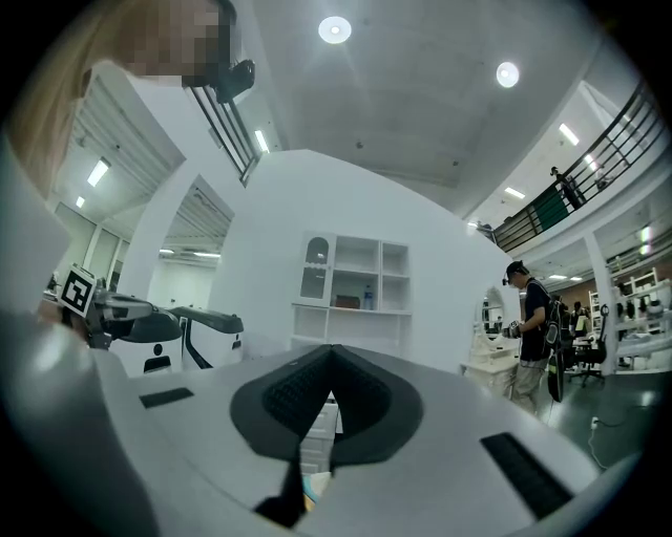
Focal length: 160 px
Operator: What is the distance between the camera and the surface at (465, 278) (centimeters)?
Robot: 170.5 cm
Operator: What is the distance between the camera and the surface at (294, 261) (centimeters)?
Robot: 173.8 cm
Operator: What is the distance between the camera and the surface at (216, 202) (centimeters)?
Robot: 180.3 cm
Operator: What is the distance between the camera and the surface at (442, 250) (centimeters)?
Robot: 182.1 cm
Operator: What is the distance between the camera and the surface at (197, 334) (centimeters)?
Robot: 94.6 cm
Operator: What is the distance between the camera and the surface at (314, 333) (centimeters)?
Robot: 140.0 cm
